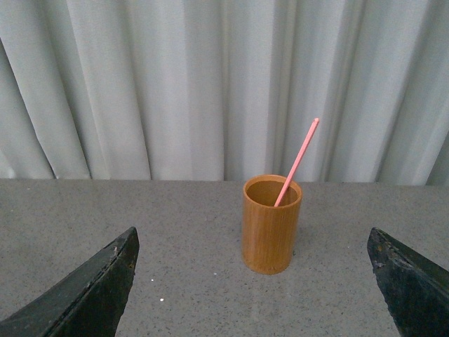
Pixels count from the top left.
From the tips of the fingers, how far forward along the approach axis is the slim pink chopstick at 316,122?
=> roughly 0.302m
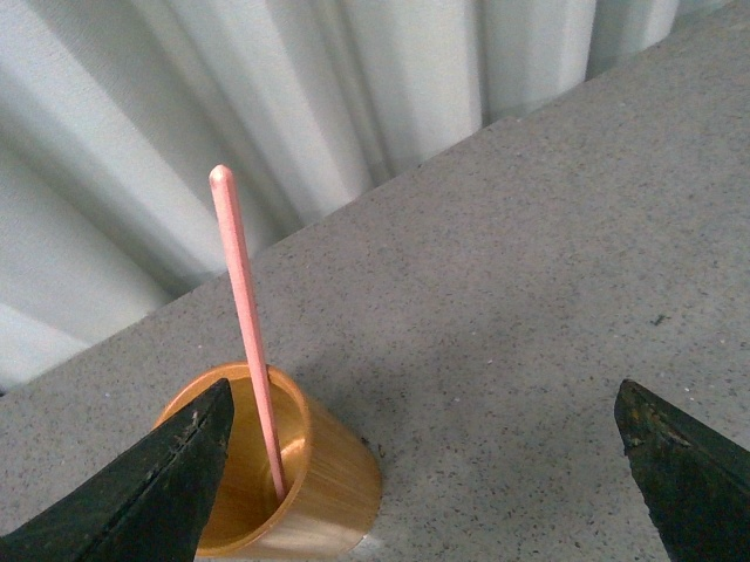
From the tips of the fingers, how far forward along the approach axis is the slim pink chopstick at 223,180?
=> roughly 0.087m
